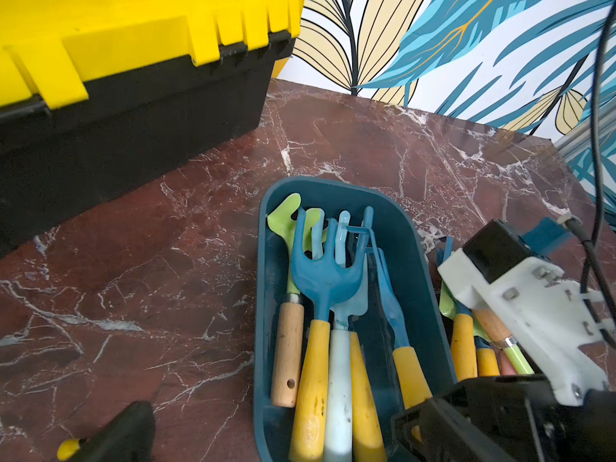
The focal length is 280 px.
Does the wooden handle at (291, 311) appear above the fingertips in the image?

Yes.

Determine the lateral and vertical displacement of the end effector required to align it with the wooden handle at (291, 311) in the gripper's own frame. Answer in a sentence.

You'd move 4 mm to the right and 72 mm down.

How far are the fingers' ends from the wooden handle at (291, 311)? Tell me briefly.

161 mm, roughly.

